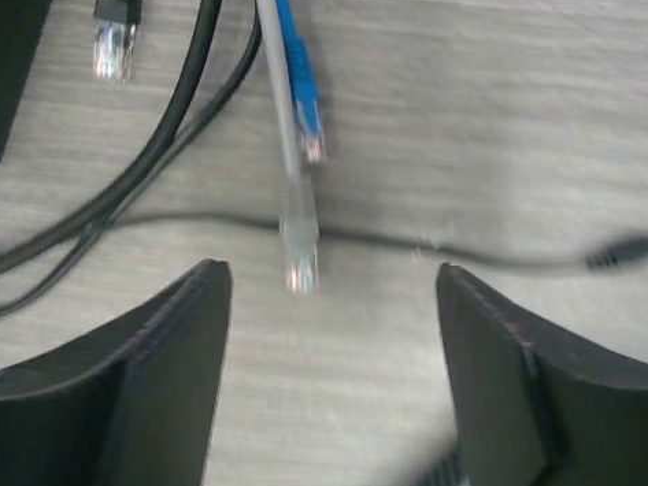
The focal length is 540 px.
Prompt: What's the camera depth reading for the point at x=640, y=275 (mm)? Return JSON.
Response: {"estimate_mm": 198}

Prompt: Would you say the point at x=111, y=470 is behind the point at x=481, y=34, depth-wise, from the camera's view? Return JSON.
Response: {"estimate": false}

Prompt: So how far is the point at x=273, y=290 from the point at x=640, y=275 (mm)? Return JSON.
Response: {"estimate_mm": 140}

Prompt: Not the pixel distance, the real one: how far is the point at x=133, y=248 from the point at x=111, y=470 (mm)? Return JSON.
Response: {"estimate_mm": 151}

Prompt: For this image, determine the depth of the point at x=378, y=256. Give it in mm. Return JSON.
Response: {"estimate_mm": 207}

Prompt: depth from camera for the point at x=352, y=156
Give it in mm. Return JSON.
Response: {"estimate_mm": 202}

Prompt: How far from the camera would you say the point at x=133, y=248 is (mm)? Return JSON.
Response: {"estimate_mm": 217}

